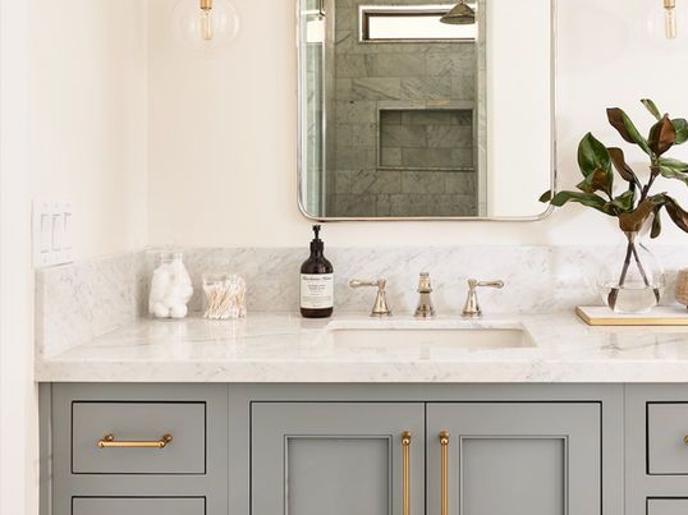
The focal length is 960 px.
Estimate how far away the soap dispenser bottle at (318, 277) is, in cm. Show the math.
Edge pixels: (317, 224), (316, 319)
True size ≈ 21.5 cm
Apparent size = sqrt((317 - 316)^2 + (319 - 224)^2) = 95 px
Depth = focal length * true size / apparent size = 960 * 21.5 / 95 = 217.3 cm
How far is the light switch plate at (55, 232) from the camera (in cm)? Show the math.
Edge pixels: (49, 202), (52, 267)
True size ≈ 11.6 cm
Apparent size = sqrt((52 - 49)^2 + (267 - 202)^2) = 65 px
Depth = focal length * true size / apparent size = 960 * 11.6 / 65 = 171.3 cm
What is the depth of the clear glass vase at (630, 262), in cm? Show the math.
Edge pixels: (630, 233), (630, 311)
True size ≈ 17.9 cm
Apparent size = 311 - 233 = 78 px
Depth = focal length * true size / apparent size = 960 * 17.9 / 78 = 220.3 cm
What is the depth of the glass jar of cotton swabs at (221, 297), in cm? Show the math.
Edge pixels: (224, 274), (224, 321)
True size ≈ 10.6 cm
Apparent size = 321 - 274 = 47 px
Depth = focal length * true size / apparent size = 960 * 10.6 / 47 = 216.5 cm
